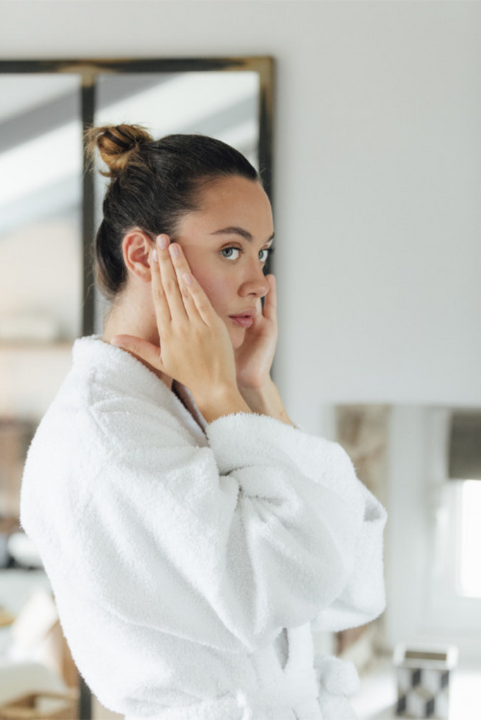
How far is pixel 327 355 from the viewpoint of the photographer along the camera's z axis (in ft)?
5.87

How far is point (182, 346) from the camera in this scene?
0.86m

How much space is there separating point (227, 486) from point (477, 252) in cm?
116

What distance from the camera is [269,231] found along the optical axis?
972 millimetres

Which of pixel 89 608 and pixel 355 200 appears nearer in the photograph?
pixel 89 608

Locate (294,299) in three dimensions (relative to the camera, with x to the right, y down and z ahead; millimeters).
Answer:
(127, -142, 1790)

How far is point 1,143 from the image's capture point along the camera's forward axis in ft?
6.07

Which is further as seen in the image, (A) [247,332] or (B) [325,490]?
(A) [247,332]

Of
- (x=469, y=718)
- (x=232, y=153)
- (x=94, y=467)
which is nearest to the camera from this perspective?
(x=94, y=467)

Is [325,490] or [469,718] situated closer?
[325,490]

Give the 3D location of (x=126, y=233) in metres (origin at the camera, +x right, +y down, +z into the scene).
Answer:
(-0.15, -0.17, 1.00)

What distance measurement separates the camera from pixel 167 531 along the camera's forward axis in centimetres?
75

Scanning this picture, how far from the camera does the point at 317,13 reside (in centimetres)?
175

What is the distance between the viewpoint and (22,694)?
72.2 inches

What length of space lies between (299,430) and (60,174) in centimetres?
117

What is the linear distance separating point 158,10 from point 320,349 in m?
0.88

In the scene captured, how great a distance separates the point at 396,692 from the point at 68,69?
1.64 m

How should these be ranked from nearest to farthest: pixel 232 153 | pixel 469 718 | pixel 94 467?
pixel 94 467 → pixel 232 153 → pixel 469 718

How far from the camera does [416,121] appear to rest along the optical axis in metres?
1.74

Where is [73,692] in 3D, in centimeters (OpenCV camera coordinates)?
(-40, 79, 183)

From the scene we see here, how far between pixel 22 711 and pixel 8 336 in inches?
35.3

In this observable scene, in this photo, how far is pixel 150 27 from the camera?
5.89 ft

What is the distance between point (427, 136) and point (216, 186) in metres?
0.96
